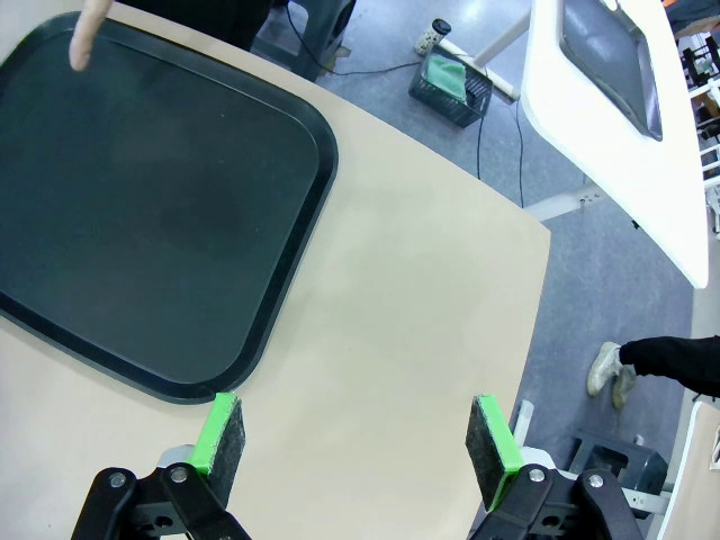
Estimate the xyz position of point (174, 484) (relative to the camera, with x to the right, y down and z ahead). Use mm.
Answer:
(-46, 51, 84)

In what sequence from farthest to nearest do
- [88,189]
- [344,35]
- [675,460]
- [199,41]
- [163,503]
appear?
[675,460]
[344,35]
[199,41]
[88,189]
[163,503]

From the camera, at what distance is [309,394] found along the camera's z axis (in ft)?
1.024

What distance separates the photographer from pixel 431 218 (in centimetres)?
37.6

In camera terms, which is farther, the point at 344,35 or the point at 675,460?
the point at 675,460

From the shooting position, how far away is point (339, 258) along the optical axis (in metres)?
0.337

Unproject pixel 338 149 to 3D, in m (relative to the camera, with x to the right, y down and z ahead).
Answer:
(-0.021, -0.117, 0.350)

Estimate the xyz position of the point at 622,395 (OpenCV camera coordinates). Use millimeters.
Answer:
(1167, 517, 1495)

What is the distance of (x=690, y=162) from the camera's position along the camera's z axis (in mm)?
688

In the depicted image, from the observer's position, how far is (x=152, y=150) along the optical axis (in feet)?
0.937

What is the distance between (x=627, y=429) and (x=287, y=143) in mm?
2164

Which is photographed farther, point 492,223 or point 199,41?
point 492,223

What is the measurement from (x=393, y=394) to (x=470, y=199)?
0.680 ft

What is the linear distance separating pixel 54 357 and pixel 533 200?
1745 millimetres

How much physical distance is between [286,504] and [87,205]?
0.939 ft

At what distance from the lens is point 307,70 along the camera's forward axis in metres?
1.261

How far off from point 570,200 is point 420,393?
609mm

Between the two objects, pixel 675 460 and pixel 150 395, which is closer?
pixel 150 395

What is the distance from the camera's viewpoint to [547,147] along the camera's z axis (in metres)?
1.722

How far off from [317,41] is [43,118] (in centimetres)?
107.7

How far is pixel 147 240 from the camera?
0.911 ft

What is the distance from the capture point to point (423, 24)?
154.2 centimetres

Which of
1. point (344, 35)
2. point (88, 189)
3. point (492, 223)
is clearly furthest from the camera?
point (344, 35)
